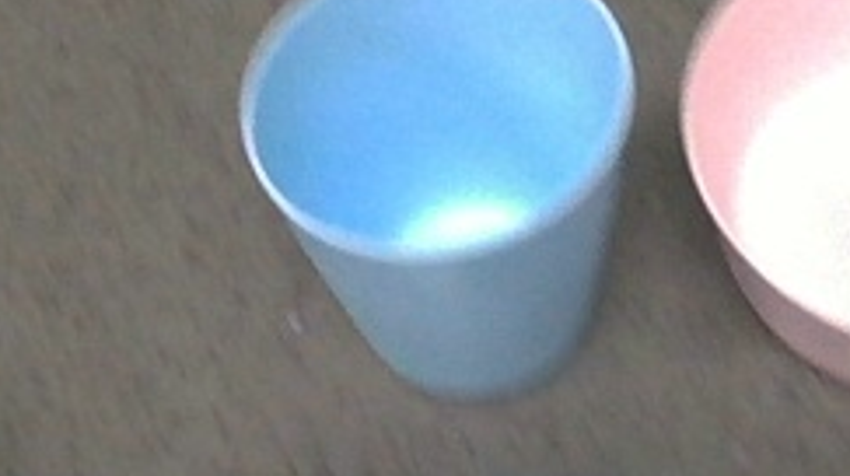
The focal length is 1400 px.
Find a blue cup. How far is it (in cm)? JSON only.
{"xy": [438, 103], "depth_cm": 31.3}
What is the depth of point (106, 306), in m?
0.37
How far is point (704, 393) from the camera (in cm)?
32.1
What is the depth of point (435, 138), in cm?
32.1
